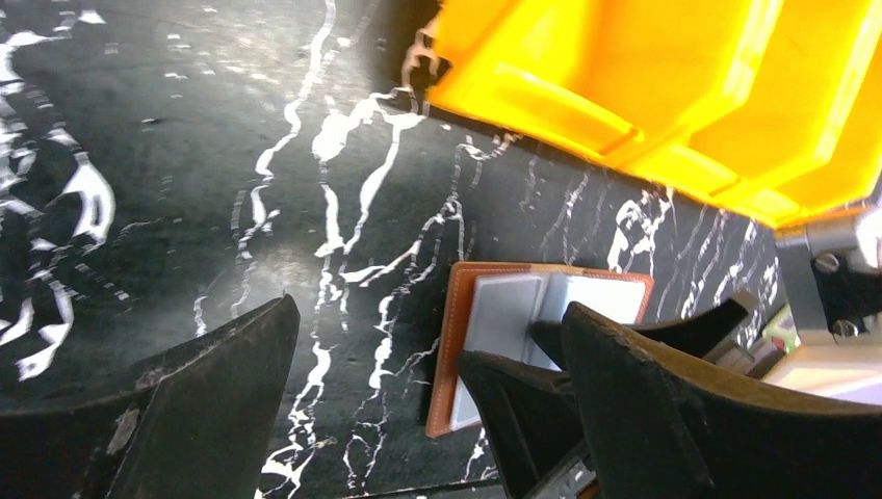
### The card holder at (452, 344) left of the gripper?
no

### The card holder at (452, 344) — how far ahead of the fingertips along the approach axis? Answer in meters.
Approx. 0.041 meters.

